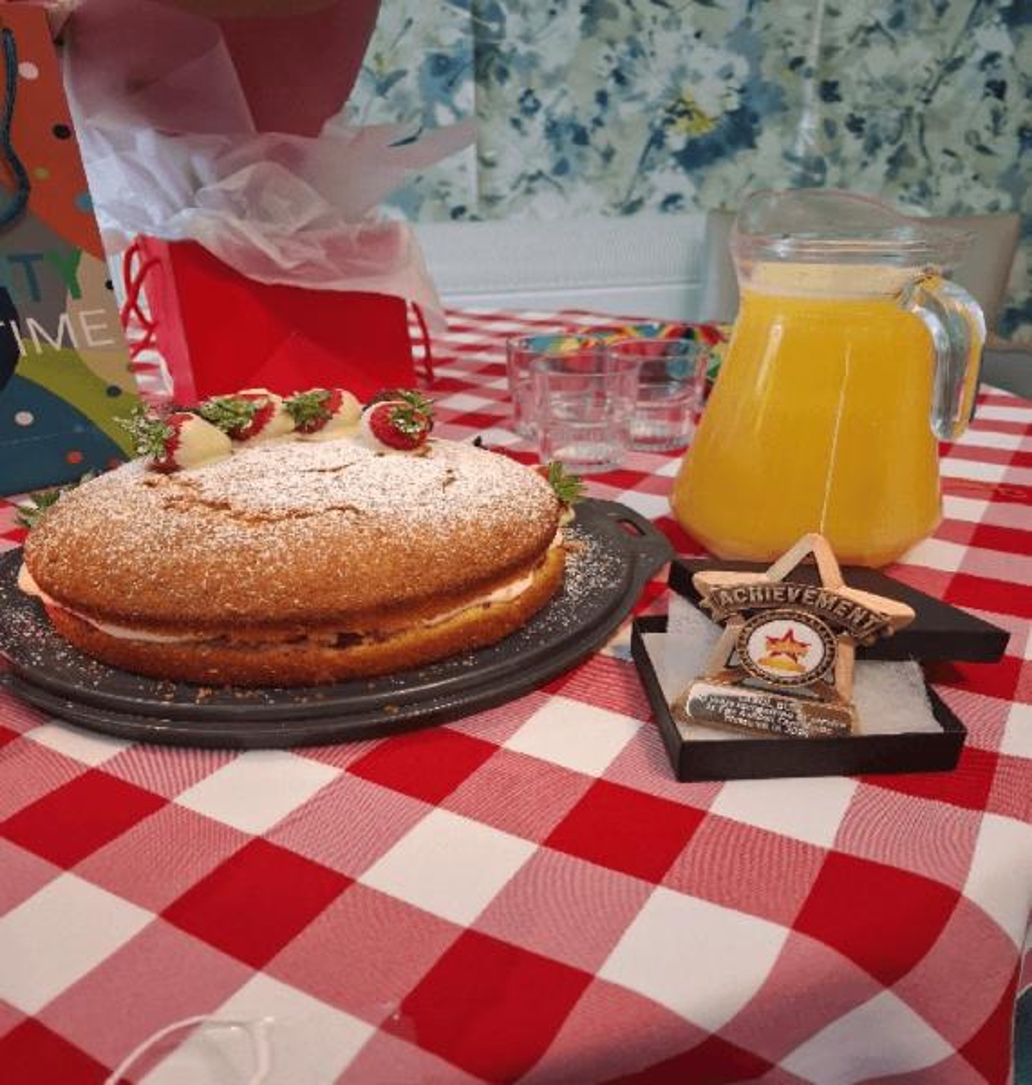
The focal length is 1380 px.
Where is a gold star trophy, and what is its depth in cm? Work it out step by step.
Position in the image: (787, 646)
Edges: (685, 722), (855, 588)
Span in pixels = sqrt((855 - 685)^2 + (722 - 588)^2) = 216 px
Real span: about 8.3 cm
Distance = focal length * real span / span in pixels = 1380 * 8.3 / 216 = 53.0 cm
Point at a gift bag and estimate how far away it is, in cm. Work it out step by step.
Position in the image: (262, 328)
Edges: (129, 299), (429, 364)
Span in pixels = sqrt((429 - 129)^2 + (364 - 299)^2) = 307 px
Real span: about 19.3 cm
Distance = focal length * real span / span in pixels = 1380 * 19.3 / 307 = 86.8 cm
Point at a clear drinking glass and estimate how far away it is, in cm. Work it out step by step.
Position in the image: (584, 407)
Edges: (582, 348), (586, 472)
Span in pixels = sqrt((586 - 582)^2 + (472 - 348)^2) = 124 px
Real span: about 7.7 cm
Distance = focal length * real span / span in pixels = 1380 * 7.7 / 124 = 85.7 cm
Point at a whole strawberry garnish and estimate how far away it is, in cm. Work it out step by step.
Position in the image: (176, 440)
Edges: (127, 427), (230, 449)
Span in pixels = sqrt((230 - 127)^2 + (449 - 427)^2) = 105 px
Real span: about 4.8 cm
Distance = focal length * real span / span in pixels = 1380 * 4.8 / 105 = 63.1 cm
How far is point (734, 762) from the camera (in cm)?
50.7
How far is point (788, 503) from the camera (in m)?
0.639
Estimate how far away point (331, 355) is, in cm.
88.5
